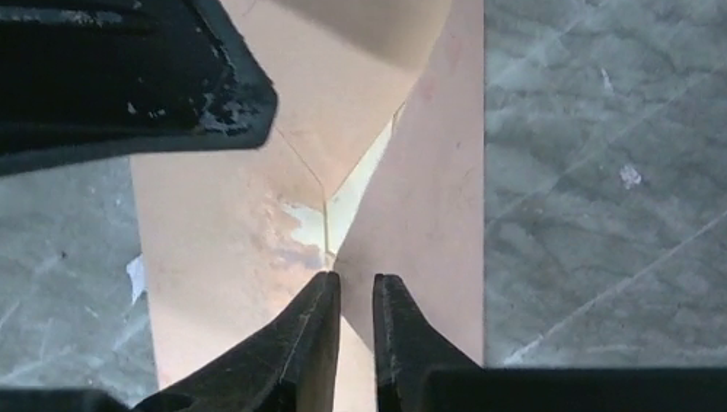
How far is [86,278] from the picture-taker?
0.220m

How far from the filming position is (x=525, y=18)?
181mm

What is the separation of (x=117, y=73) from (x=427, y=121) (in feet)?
0.345

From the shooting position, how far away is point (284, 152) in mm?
199

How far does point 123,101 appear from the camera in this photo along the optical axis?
0.353ft

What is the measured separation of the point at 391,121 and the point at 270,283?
6.7 cm

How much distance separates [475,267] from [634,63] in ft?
0.253

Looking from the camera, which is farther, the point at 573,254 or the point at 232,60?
the point at 573,254

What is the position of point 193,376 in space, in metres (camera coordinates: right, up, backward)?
(-0.024, -0.024, -0.089)

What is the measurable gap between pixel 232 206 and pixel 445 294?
7.5cm

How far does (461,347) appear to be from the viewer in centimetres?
20.8

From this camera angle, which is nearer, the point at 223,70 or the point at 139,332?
the point at 223,70

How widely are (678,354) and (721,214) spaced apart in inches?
1.88

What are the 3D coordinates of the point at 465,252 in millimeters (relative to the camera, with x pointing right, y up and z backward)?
(32, -15, -200)

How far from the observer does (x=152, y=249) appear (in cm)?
21.4

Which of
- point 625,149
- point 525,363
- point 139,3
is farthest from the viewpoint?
point 525,363

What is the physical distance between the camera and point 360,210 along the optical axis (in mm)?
200

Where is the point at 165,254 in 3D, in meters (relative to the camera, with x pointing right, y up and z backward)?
(-0.066, -0.016, -0.214)

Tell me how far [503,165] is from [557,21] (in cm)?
4.5

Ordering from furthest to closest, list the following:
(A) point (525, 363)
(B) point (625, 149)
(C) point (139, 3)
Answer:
1. (A) point (525, 363)
2. (B) point (625, 149)
3. (C) point (139, 3)

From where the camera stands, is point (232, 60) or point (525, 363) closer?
point (232, 60)

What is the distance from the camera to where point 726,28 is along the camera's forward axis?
175 millimetres

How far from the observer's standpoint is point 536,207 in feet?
0.638
